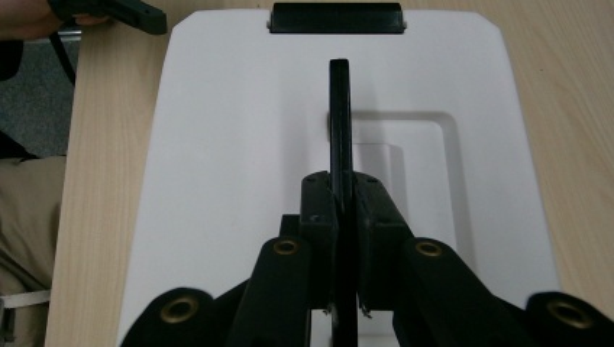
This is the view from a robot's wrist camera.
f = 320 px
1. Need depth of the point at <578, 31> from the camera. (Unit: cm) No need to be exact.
~33 cm
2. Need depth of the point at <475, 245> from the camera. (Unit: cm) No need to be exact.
~14 cm
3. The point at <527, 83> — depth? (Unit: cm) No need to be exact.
~31 cm
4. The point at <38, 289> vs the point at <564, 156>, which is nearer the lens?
the point at <564, 156>
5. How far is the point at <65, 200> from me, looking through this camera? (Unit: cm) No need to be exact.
~28 cm
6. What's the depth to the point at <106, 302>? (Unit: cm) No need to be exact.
~26 cm
